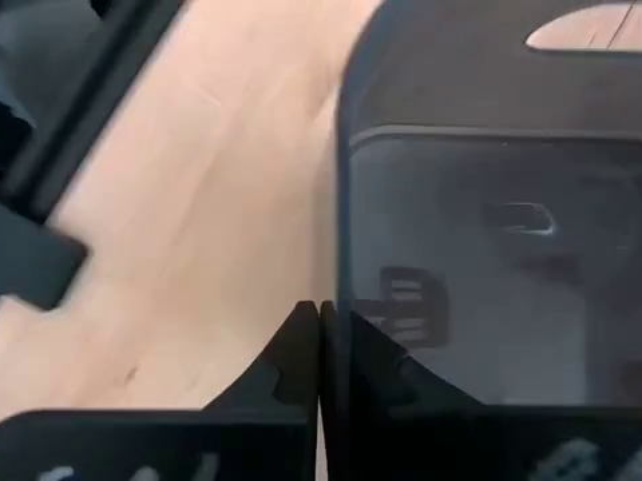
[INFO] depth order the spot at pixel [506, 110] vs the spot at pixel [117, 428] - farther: the spot at pixel [506, 110]
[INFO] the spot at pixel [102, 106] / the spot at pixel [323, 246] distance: 9.0 cm
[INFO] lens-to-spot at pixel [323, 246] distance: 15.0 cm
